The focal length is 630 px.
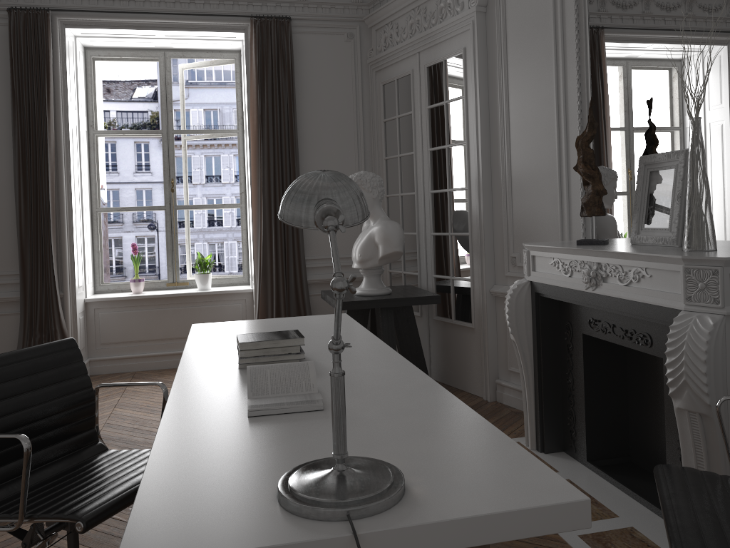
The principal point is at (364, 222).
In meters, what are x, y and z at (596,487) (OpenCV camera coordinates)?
(1.10, 1.25, 2.99)

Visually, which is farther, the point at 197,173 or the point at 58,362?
the point at 197,173

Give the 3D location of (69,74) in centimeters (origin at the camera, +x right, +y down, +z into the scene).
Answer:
(-253, -127, 539)

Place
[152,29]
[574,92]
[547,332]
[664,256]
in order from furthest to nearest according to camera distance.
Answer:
[152,29]
[574,92]
[547,332]
[664,256]

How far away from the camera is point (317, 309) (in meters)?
5.75

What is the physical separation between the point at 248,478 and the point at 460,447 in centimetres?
52

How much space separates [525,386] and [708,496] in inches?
73.5

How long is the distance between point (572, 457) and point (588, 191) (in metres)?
1.42

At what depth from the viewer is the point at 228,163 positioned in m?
9.03

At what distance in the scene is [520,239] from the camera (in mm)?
4193

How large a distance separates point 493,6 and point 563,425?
2.75 metres

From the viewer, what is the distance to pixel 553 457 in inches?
133

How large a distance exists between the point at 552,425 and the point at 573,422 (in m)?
0.14

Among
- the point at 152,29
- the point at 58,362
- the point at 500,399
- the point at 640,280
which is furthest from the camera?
the point at 152,29

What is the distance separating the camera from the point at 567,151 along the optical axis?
380 cm

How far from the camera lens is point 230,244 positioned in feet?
29.7

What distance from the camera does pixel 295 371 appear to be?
2077mm

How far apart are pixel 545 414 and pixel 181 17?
4.31m

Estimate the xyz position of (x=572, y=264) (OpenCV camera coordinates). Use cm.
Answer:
(101, 20, 307)

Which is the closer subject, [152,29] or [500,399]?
[500,399]

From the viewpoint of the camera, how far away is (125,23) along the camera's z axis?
5.38m

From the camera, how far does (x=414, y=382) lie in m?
2.17

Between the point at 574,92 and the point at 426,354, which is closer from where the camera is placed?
the point at 574,92
